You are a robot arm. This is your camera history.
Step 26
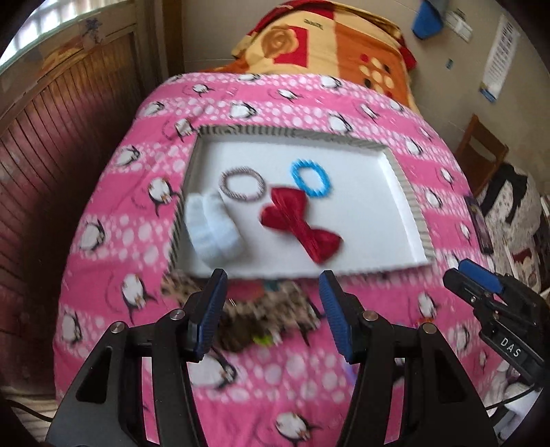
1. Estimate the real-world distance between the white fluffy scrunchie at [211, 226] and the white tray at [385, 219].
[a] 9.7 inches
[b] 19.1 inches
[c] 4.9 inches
a
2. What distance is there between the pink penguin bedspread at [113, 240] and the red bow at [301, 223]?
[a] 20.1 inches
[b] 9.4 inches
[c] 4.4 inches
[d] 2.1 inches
b
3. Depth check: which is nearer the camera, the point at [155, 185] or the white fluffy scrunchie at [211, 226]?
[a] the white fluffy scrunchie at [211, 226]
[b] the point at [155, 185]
a
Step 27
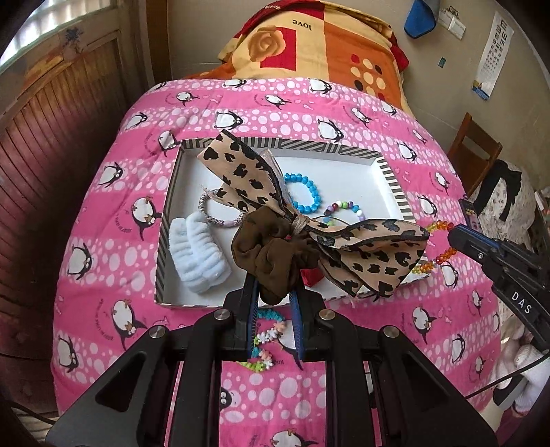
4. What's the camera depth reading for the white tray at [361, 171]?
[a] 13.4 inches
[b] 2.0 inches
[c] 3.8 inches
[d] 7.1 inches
a
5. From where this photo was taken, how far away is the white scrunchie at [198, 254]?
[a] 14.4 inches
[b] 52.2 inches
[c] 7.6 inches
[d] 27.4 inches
c
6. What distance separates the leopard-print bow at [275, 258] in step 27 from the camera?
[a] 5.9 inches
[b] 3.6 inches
b
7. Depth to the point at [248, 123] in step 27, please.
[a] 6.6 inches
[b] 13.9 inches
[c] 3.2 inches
b
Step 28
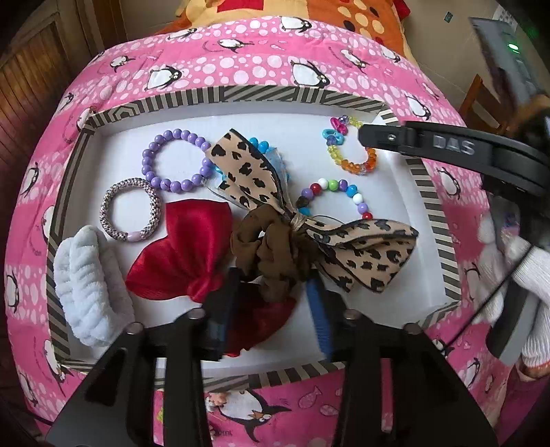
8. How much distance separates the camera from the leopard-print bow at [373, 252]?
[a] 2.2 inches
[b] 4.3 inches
b
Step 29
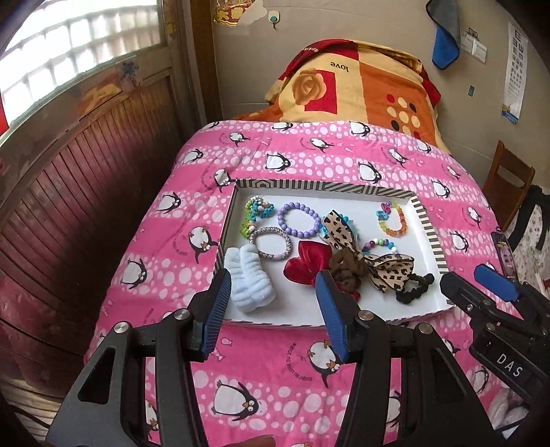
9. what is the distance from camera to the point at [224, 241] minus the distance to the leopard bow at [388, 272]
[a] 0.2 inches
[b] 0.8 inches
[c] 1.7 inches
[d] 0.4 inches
c
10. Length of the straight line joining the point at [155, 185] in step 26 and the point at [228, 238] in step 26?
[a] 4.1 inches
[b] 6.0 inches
b
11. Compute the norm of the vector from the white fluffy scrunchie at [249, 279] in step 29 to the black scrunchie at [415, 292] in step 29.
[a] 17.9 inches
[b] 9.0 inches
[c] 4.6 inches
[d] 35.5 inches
b
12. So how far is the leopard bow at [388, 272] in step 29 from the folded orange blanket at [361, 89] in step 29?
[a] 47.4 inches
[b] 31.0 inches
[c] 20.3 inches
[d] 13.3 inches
c
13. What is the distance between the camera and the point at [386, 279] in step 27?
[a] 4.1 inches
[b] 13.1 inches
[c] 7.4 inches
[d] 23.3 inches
a
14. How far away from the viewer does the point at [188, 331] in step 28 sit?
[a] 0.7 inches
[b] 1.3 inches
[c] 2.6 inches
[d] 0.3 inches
c
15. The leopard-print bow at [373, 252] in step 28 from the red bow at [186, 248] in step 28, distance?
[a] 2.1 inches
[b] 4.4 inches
b
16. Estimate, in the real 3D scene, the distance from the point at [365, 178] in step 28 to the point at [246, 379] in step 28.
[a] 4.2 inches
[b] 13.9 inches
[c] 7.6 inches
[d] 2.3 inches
c
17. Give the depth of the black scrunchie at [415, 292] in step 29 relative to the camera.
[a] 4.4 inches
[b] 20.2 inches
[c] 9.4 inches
c
